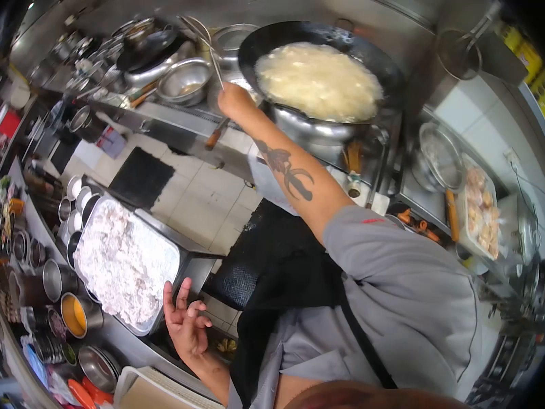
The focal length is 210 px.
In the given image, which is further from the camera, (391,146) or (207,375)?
(391,146)

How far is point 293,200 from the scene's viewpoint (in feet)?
1.23

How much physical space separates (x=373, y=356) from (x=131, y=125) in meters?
2.05

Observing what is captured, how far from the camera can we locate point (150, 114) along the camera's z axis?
86.3 centimetres

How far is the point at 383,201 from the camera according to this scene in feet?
2.41

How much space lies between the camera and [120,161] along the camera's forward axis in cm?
166.4

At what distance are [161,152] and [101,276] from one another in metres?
1.37

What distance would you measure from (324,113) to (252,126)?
16.27 inches

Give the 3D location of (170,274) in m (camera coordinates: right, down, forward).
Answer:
(-0.306, 0.212, 0.557)

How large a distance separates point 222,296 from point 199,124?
1.11m

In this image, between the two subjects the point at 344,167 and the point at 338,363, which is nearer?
the point at 338,363

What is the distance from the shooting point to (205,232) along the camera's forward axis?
1.52m

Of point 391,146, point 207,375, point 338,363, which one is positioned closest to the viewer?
point 338,363

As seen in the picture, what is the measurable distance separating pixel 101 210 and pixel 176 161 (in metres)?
1.09

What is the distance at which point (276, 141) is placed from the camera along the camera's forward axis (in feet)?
1.19

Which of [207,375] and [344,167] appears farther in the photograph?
[344,167]

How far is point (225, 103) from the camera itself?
0.38m

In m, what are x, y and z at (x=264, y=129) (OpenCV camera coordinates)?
(-0.013, -0.137, 0.363)

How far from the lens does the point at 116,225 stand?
57.4cm

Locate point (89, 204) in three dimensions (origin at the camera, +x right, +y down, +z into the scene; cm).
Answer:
(-71.8, -0.3, 58.9)

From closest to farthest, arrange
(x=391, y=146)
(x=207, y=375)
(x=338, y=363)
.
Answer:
(x=338, y=363)
(x=207, y=375)
(x=391, y=146)

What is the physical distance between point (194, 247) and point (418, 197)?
1446 millimetres

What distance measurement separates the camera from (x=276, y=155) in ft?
1.20
